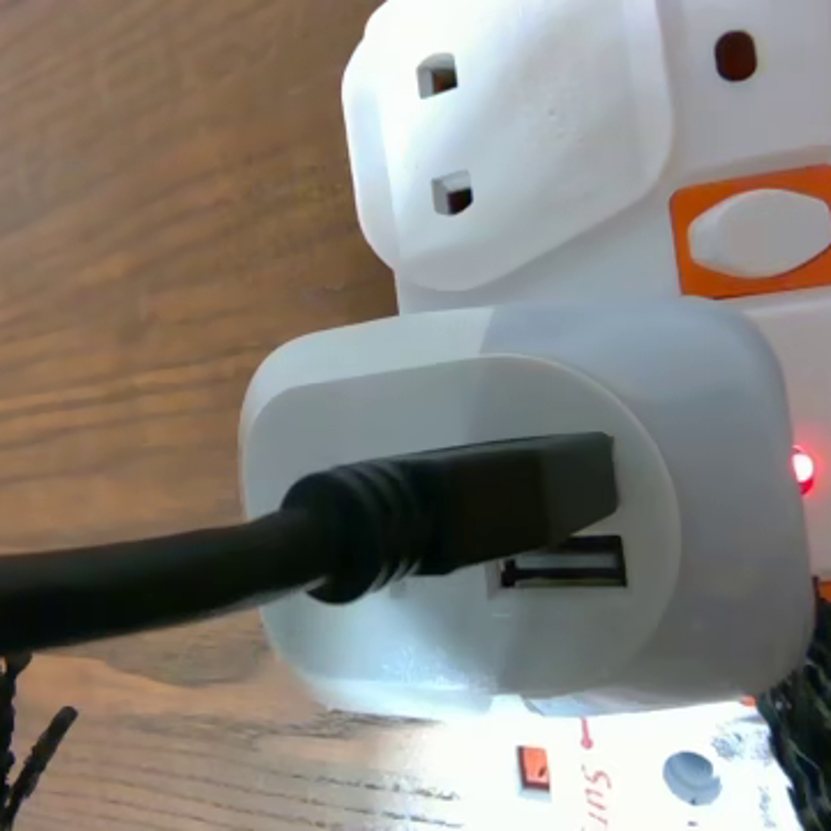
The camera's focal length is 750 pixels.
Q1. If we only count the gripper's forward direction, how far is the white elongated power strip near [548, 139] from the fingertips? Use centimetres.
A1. 4

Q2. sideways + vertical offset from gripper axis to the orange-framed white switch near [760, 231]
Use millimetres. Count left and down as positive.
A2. -53, -52

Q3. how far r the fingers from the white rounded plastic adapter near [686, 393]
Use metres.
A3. 0.05

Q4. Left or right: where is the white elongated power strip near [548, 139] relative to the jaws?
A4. right

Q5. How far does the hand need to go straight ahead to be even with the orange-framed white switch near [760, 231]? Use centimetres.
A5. 3

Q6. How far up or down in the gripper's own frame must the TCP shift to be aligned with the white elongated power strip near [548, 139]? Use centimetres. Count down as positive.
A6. -6

